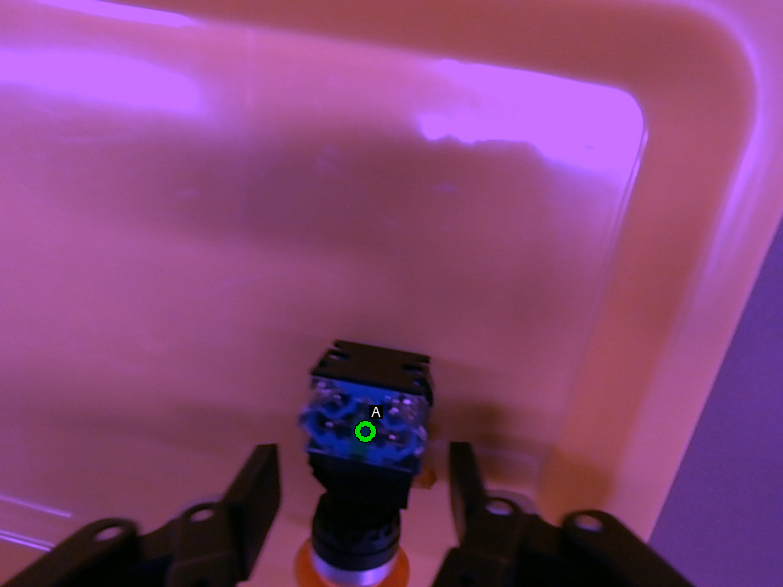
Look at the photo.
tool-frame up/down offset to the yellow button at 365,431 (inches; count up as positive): 1
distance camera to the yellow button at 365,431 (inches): 5
